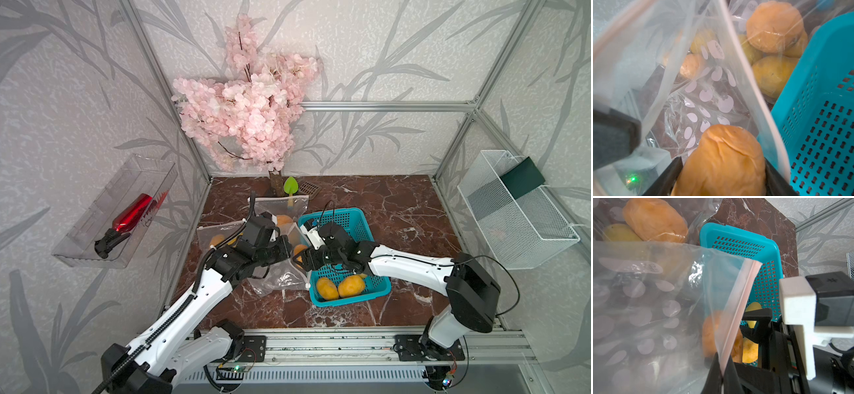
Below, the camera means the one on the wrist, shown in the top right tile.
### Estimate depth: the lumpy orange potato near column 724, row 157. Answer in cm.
approx. 7.0 cm

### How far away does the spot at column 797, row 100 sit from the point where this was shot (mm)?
approx. 121 mm

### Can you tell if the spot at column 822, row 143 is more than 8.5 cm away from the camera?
yes

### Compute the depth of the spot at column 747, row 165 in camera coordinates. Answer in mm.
approx. 70 mm

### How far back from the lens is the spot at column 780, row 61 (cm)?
approx. 16.4 cm

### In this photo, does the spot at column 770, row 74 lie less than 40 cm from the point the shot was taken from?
yes

